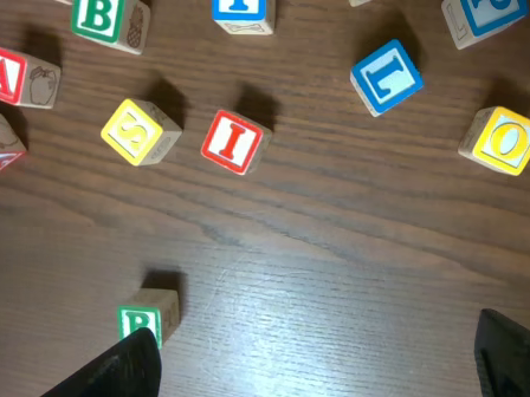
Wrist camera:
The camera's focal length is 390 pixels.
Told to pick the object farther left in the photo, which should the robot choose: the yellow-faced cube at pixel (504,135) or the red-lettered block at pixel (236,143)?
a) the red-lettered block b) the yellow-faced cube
a
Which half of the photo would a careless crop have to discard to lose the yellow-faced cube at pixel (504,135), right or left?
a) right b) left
a
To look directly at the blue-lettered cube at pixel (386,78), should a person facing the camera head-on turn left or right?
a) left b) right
a
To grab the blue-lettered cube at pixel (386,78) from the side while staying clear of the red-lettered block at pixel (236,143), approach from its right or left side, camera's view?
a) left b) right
b
